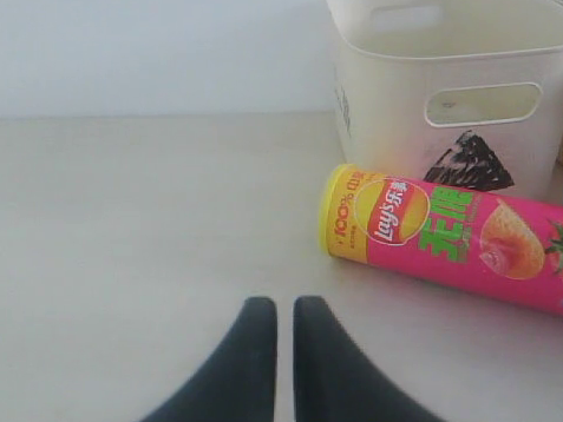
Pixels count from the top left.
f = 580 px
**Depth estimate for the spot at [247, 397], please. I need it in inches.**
Somewhere near 3.0 inches.

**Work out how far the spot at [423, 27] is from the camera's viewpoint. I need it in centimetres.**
Looks like 62.7 centimetres.

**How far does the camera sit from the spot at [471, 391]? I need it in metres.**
Approximately 0.339 metres.

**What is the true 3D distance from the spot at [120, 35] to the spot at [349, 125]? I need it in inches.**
That's roughly 12.8 inches.

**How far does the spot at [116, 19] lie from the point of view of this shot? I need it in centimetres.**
The depth is 65.8 centimetres.

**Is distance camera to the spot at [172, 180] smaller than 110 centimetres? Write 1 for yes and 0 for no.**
1

